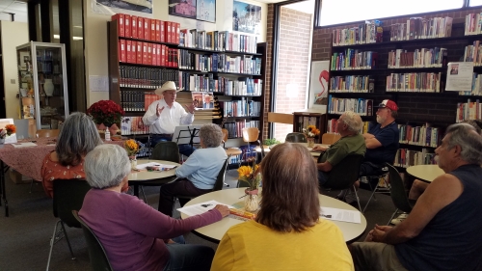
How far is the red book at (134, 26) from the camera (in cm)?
503.5
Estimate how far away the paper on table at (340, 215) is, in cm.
212.3
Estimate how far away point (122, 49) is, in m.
4.977
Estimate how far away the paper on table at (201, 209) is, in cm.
211.3
